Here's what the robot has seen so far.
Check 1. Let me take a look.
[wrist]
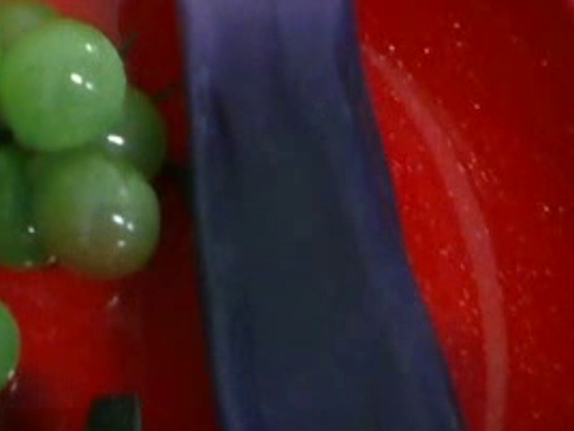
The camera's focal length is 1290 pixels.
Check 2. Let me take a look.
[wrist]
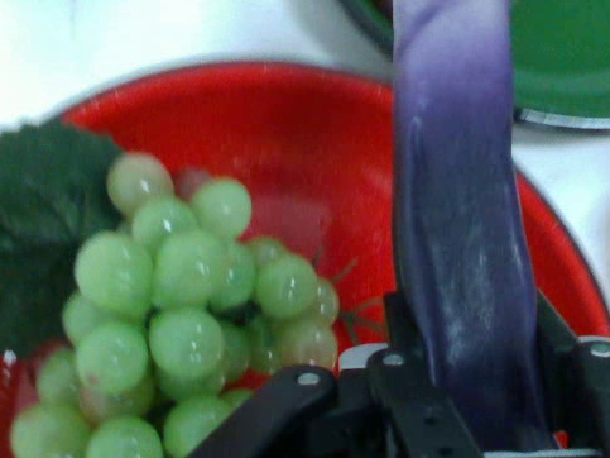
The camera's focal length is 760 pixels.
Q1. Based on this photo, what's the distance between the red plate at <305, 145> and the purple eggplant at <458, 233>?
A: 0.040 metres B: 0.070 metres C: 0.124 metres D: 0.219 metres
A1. C

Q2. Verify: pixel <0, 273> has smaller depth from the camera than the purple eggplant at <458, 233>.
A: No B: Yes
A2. A

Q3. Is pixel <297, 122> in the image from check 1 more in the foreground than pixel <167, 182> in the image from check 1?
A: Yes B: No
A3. A

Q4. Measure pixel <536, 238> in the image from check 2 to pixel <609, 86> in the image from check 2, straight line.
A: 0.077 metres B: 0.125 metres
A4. A

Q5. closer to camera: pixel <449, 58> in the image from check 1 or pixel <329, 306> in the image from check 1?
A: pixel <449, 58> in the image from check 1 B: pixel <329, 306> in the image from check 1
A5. B

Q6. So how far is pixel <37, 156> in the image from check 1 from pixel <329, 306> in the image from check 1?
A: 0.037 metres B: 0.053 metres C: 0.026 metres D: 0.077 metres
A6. B

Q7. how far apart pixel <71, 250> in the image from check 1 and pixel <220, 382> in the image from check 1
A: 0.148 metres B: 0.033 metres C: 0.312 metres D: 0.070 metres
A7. B

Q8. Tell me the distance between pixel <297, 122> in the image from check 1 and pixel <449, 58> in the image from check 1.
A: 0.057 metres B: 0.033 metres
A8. A

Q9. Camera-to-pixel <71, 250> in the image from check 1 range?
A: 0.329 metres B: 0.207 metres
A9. B

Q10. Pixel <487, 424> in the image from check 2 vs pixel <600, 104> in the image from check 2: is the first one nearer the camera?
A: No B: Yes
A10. B

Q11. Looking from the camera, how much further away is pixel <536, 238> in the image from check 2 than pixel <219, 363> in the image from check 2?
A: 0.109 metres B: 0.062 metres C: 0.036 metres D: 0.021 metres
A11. C

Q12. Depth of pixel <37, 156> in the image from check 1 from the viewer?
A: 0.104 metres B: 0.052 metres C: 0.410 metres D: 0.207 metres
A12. D

